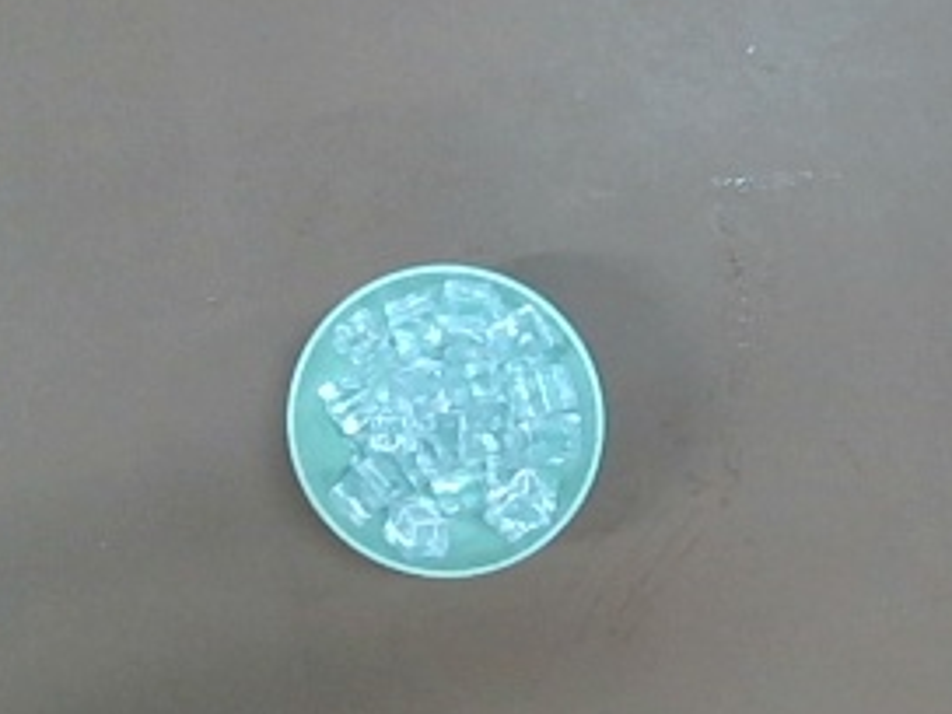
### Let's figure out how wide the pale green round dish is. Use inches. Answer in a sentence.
The true width of the pale green round dish is 5.3 inches.

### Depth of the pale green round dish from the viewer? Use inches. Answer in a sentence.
By my estimate, the pale green round dish is 23.4 inches from the camera.

